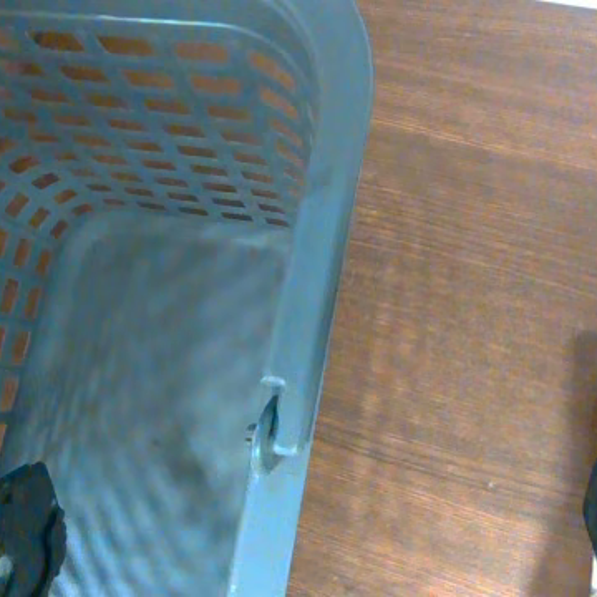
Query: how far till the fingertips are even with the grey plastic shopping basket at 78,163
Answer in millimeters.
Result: It's 296 mm.
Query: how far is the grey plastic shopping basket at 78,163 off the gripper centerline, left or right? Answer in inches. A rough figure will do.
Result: Maybe 7 in to the left.
